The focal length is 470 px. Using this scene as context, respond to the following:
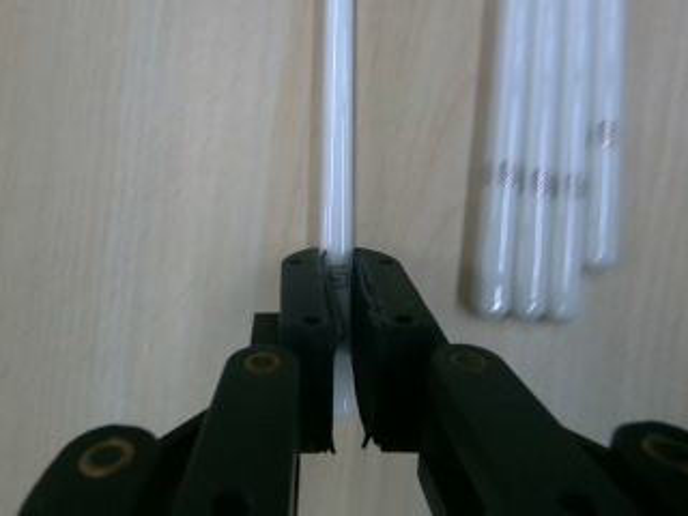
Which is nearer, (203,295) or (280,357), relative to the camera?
(280,357)

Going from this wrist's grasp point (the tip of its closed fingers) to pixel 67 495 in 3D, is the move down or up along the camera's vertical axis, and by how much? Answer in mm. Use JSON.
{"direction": "down", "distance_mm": 18}

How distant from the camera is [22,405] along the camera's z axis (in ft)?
0.35

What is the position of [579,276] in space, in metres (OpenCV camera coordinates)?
(0.054, 0.004, 0.114)

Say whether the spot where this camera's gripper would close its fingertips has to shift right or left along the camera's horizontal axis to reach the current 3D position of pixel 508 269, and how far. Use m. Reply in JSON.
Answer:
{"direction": "right", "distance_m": 0.039}

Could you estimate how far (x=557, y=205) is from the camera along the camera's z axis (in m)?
0.11

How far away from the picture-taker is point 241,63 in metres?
0.11

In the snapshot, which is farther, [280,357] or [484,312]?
[484,312]

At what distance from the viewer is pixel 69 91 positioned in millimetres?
109

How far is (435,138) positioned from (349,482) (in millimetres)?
88

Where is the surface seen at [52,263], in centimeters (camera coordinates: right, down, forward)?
(-7.2, 0.1, 10.9)

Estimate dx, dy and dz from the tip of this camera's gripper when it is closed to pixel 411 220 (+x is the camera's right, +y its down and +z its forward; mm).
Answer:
(17, -17, 3)

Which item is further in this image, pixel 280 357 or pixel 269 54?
pixel 269 54

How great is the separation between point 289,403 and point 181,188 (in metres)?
0.07

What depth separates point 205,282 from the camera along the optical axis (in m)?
0.11

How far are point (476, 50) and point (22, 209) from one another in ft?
0.39

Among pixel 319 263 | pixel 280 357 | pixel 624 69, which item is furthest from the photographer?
pixel 624 69

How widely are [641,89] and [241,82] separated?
0.10 meters

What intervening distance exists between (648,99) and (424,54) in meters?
0.06

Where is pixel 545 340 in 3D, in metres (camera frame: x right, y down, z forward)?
(0.049, 0.021, 0.120)

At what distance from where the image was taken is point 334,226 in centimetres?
10.2

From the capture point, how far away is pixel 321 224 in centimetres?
10.4

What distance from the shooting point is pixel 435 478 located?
0.07 metres

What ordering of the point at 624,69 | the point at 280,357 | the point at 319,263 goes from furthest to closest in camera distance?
the point at 624,69 → the point at 319,263 → the point at 280,357

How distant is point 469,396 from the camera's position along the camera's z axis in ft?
0.21

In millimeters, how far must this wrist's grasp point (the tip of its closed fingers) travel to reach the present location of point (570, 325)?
58
